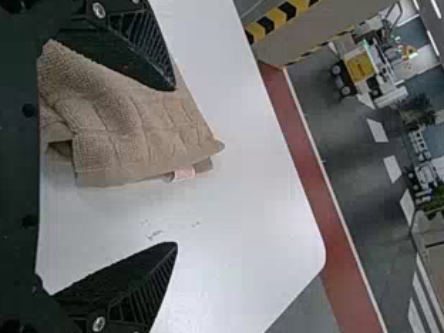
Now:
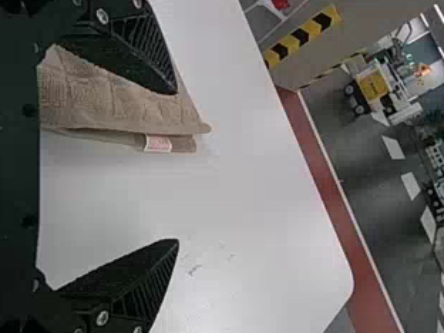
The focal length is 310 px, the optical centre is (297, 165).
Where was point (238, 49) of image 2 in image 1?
[214, 12]
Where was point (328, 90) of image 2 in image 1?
[314, 69]
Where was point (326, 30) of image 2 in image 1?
[314, 5]
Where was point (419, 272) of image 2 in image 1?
[395, 252]
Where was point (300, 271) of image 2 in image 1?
[271, 243]
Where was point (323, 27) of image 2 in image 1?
[312, 2]
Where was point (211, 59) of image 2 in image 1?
[183, 20]
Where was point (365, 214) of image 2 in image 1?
[346, 194]
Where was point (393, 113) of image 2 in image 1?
[379, 96]
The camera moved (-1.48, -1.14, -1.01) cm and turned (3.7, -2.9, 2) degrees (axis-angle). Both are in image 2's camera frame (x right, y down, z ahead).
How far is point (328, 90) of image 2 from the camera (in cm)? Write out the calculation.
In image 1: (314, 69)
Lens distortion: small
With the camera's turn undone = (314, 69) rotated by (-3.7, 2.9, -2) degrees = (326, 89)
Disparity in x = 326 - 328 = -2 px, too small to triangulate
Estimated depth ≈ 457.1 cm
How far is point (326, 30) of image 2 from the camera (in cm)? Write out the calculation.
In image 1: (314, 5)
Lens distortion: small
With the camera's turn undone = (314, 5) rotated by (-3.7, 2.9, -2) degrees = (324, 28)
Disparity in x = 324 - 326 = -2 px, too small to triangulate
Estimated depth ≈ 226.5 cm
